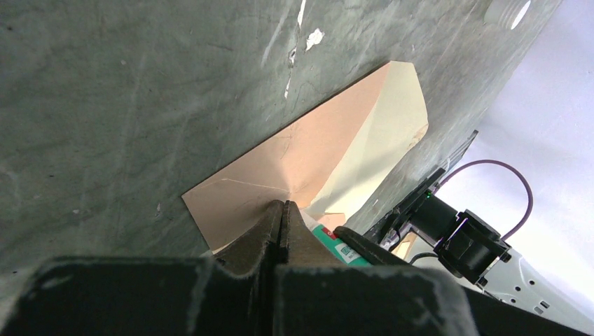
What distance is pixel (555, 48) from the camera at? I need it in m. 0.536 m
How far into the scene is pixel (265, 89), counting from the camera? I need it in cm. 9.8 cm
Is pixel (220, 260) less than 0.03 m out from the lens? No
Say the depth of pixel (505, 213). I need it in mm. 701 mm
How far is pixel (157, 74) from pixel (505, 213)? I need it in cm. 82.9 cm
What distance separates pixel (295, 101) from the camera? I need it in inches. 4.5 in
